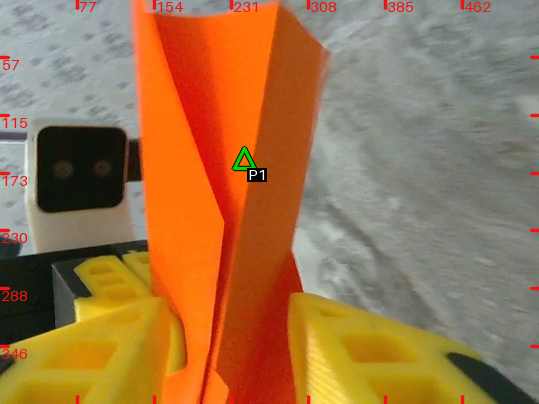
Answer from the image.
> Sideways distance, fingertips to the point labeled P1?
Right by 4 mm
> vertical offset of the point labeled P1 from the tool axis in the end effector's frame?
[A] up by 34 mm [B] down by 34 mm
A
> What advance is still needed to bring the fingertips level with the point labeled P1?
17 mm
